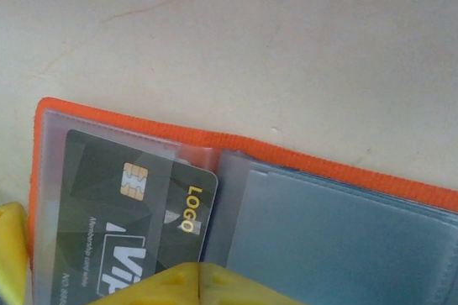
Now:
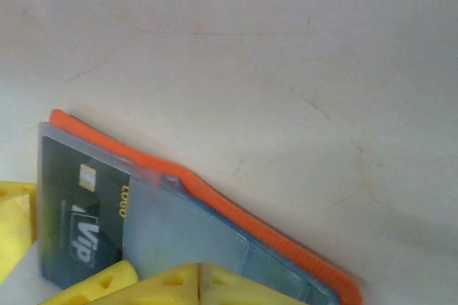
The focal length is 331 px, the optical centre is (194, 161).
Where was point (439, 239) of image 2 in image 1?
out of view
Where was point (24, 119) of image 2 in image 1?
[21, 62]
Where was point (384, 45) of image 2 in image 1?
out of view
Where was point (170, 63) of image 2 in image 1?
[289, 13]
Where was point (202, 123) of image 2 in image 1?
[320, 97]
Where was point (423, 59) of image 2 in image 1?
out of view
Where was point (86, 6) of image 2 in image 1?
out of view
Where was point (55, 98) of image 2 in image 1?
[83, 39]
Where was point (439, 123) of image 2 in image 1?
out of view
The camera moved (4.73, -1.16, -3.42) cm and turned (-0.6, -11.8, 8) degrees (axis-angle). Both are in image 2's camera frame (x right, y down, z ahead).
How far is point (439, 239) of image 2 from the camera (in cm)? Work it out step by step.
Same point in image 1: out of view, so can't triangulate
Depth by eye ≈ 8.3 cm
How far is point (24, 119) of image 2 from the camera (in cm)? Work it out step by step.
Same point in image 1: (21, 62)
Lens distortion: small
Corrected for the turn = (21, 62) rotated by (0.6, 11.8, -8) degrees = (89, 85)
Disparity in x = 89 − 24 = 65 px
Pixels from centre = 89 − 194 = -105 px
Depth = (focal length × move right − pixels from centre × move ahead) / disparity = (331 × 4.73 − (-105) × (-3.42)) / 65 = (1565.63 − 359.1) / 65 = 1206.53 / 65 = 18.6 cm
